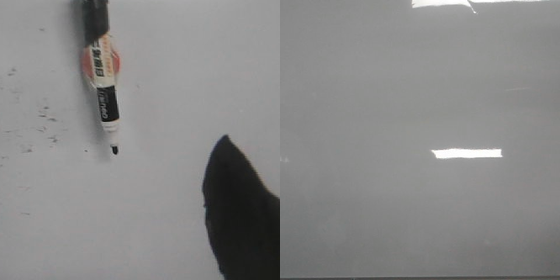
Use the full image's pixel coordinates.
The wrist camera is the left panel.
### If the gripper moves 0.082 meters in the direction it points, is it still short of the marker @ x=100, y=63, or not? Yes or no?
Yes

